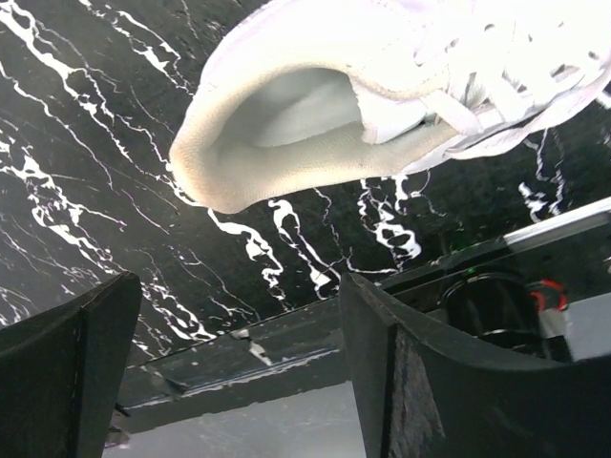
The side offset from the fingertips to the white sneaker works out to 46 mm right.
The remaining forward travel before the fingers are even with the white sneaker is 60 mm.
